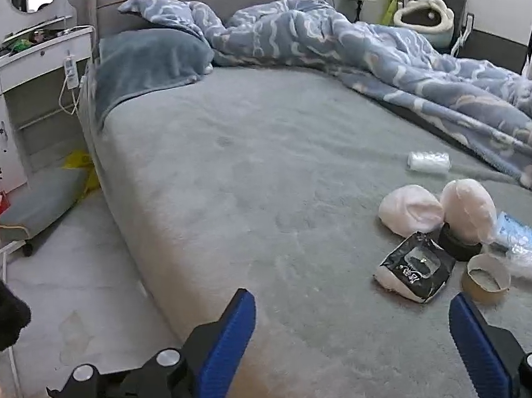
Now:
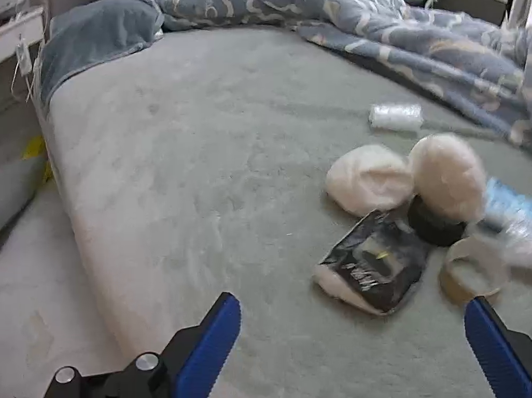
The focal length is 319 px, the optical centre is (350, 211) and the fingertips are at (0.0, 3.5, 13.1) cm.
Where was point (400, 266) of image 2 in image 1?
[436, 267]
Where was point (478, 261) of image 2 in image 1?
[490, 271]
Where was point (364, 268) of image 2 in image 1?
[411, 268]
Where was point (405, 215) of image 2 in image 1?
[437, 237]
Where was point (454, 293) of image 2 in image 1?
[472, 291]
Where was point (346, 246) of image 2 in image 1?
[398, 254]
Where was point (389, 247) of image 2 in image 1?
[427, 255]
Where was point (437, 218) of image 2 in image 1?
[459, 240]
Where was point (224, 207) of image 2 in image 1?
[301, 226]
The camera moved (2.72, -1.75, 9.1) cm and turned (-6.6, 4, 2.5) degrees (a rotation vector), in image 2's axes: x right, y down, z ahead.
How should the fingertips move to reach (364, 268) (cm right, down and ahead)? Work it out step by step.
Match in image 1: (411, 268)
Lens distortion: small
With the camera's turn undone = (411, 268) rotated by (6.6, -4, -2.5) degrees = (389, 228)
Shift in y = 228 − 268 = -40 px
Pixels from centre = 228 − 211 = 17 px
Depth = (focal length × move down − pixels from centre × move ahead) ÷ shift = (319 × (-1.75) − 17 × 9.1) ÷ (-40) = (-558.25 − 154.7) ÷ (-40) = -712.95 ÷ (-40) = 17.8 cm
Right of the camera = (x − centre x) × depth ÷ focal length = (364 − 350) × 17.8 ÷ 319 = 0.8 cm
Down from the camera = (y − centre y) × depth ÷ focal length = (268 − 211) × 17.8 ÷ 319 = 3.2 cm
Offset = (right, down, depth) − fingertips = (0.8, 3.2, 17.8) − (0.0, 3.5, 13.1) = (0.8, -0.3, 4.7) cm
Between the fingers? no
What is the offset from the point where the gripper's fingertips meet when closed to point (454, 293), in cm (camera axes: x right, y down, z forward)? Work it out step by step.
Match in image 1: (472, 291)
Lens distortion: significant, but it mostly cancels in the depth
With the camera's turn undone = (472, 291) rotated by (6.6, -4, -2.5) degrees = (447, 247)
Shift in y = 247 − 293 = -46 px
Pixels from centre = 247 − 211 = 36 px
Depth = (focal length × move down − pixels from centre × move ahead) ÷ shift = (319 × (-1.75) − 36 × 9.1) ÷ (-46) = (-558.25 − 327.6) ÷ (-46) = -885.85 ÷ (-46) = 19.3 cm
Right of the camera ≈ 6.7 cm
Down from the camera ≈ 5.3 cm
Offset = (right, down, depth) − fingertips = (6.7, 5.3, 19.3) − (0.0, 3.5, 13.1) = (6.7, 1.8, 6.2) cm
Between the fingers? no
